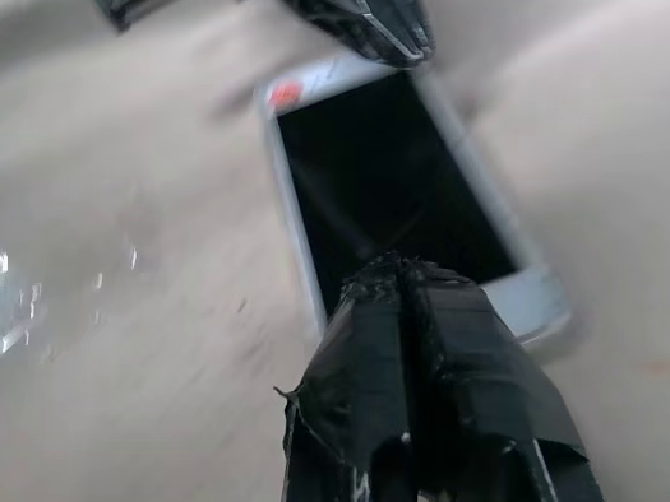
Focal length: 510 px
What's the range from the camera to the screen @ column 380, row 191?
14.4cm.
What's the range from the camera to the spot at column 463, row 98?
15.6cm.
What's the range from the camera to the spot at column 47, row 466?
12.8cm.
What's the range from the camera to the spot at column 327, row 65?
18.0cm.
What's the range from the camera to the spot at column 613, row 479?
9.3cm.
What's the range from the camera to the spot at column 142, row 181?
17.7cm.
